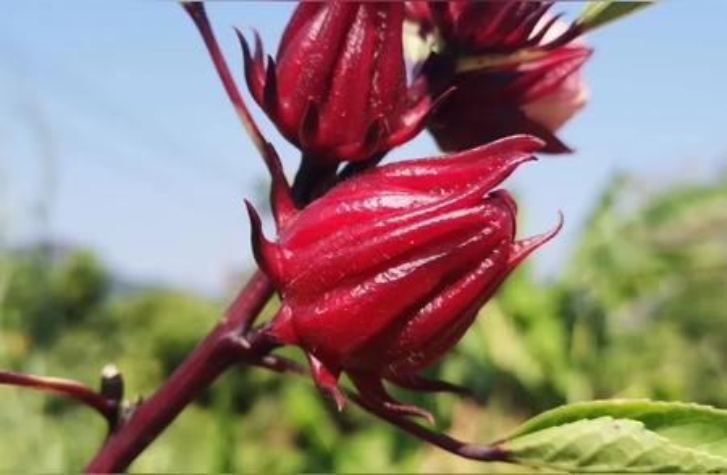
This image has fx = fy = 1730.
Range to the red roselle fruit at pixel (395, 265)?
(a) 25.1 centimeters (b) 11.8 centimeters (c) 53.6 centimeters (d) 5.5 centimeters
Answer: a
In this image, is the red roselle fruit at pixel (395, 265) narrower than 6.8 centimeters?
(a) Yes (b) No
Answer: a
